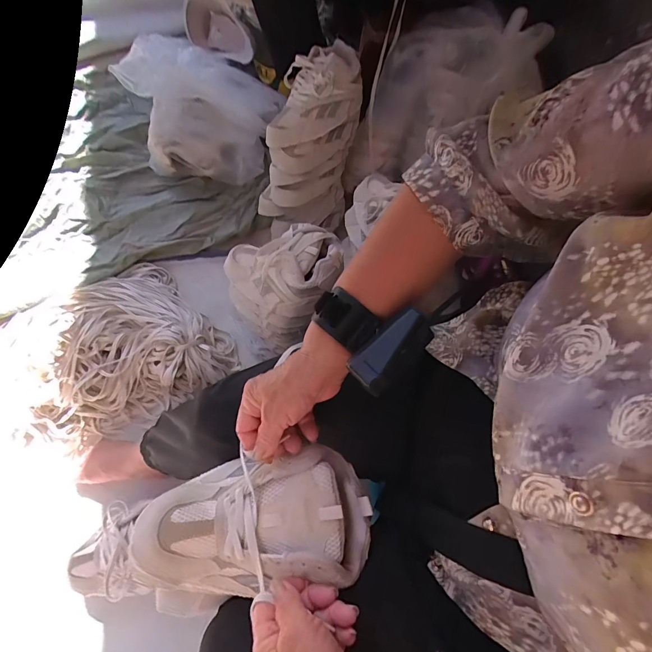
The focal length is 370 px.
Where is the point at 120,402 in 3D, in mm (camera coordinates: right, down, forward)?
(-412, 153, 747)

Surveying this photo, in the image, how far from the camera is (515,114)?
0.248 m

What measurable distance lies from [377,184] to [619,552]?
59.6 cm

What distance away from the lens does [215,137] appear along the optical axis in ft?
3.197

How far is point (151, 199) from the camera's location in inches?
38.04

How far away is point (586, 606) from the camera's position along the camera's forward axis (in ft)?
0.542

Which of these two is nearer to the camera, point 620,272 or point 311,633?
point 620,272

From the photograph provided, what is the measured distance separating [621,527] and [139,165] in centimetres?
118.9

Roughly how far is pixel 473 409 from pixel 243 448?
0.684ft

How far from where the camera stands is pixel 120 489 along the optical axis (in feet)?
2.395

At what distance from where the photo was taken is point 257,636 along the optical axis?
0.279 meters

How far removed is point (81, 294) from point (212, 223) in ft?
1.084

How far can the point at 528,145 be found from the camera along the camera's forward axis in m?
0.232

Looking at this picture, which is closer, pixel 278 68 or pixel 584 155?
pixel 584 155

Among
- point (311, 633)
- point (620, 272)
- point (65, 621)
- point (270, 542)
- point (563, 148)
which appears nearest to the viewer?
point (620, 272)

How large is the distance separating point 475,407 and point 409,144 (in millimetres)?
812

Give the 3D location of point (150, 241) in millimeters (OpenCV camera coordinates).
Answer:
(-437, -210, 927)

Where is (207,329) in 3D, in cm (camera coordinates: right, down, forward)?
(-26.7, 0.7, 84.1)

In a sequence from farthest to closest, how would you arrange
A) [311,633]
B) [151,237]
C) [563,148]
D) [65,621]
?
[151,237] > [65,621] > [311,633] > [563,148]

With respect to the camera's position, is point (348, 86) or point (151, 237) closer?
point (348, 86)

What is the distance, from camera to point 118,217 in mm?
940

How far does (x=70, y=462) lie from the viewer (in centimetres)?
73.7

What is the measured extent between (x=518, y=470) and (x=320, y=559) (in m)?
0.203
